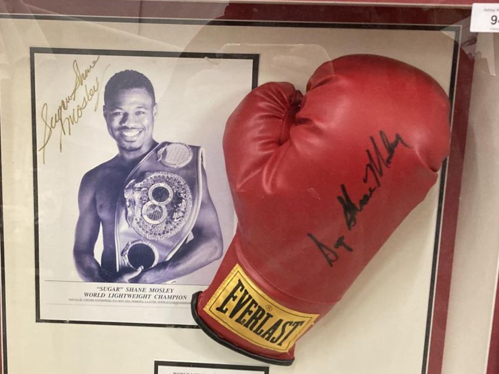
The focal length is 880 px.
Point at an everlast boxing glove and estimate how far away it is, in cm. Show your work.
Location: (318, 193)
Edges: (228, 346), (399, 62)
Span in pixels = √((399 - 228)² + (346 - 62)²) = 332 px
Physical span ≈ 28.3 cm
Depth = focal length × physical span / span in pixels = 880 × 28.3 / 332 = 75.0 cm
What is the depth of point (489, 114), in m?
0.753
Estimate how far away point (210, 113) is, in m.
0.813
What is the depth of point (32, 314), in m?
0.849
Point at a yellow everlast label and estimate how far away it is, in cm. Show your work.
Location: (256, 313)
Edges: (214, 292), (299, 337)
Span in pixels = √((299 - 214)² + (337 - 292)²) = 96 px
Physical span ≈ 8.8 cm
Depth = focal length × physical span / span in pixels = 880 × 8.8 / 96 = 80.7 cm
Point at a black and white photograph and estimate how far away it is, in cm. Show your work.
Location: (131, 176)
Edges: (110, 318), (149, 52)
Span in pixels = √((149 - 110)² + (318 - 52)²) = 269 px
Physical span ≈ 25.2 cm
Depth = focal length × physical span / span in pixels = 880 × 25.2 / 269 = 82.4 cm
